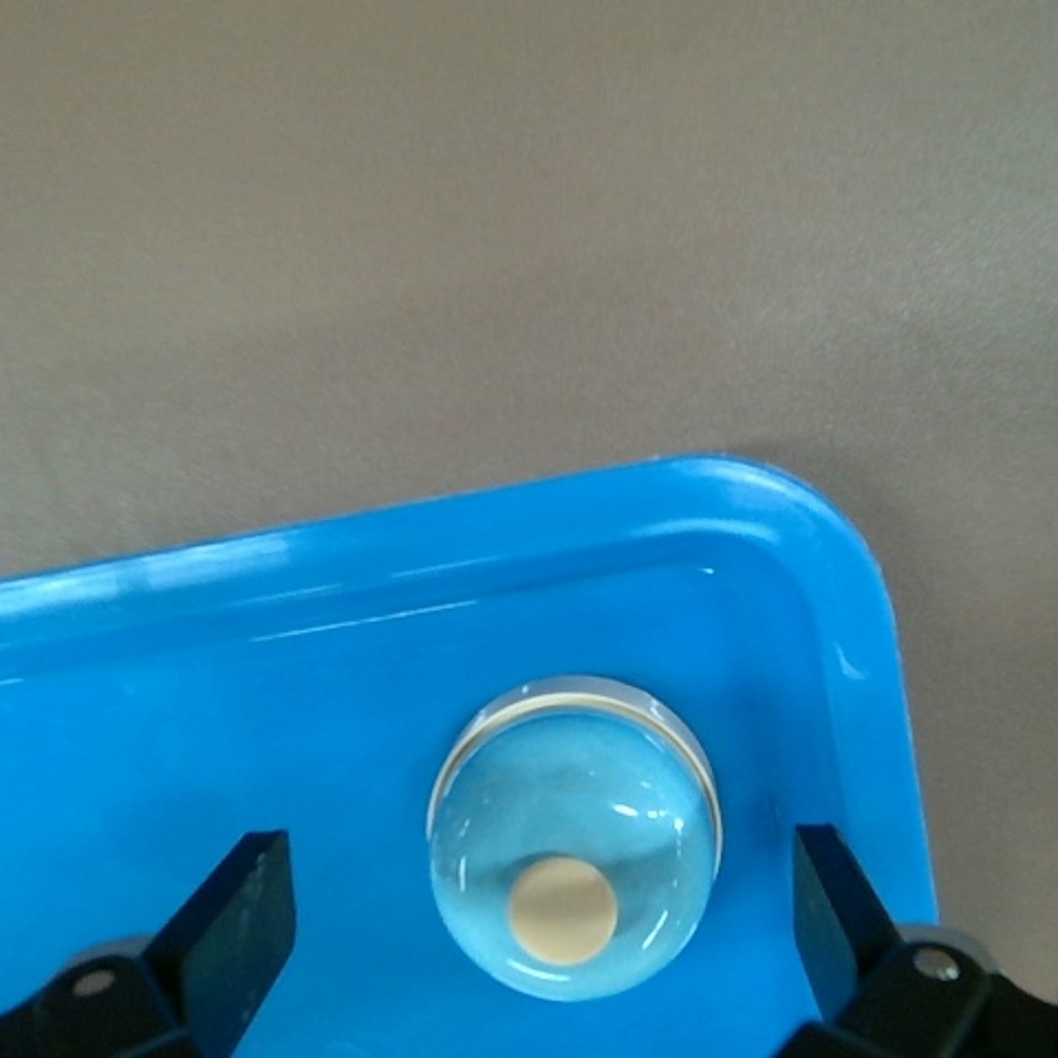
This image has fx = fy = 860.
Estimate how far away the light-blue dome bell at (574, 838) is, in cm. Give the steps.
Physical span ~ 6.2 cm
Opposite edges: (552, 680), (597, 997)
Span in pixels = sqrt((597 - 552)**2 + (997 - 680)**2) = 320 px
Depth = focal length * physical span / span in pixels = 860 * 6.2 / 320 = 16.7 cm
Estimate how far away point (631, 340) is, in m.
0.186
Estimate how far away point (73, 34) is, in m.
0.186
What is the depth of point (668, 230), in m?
0.184
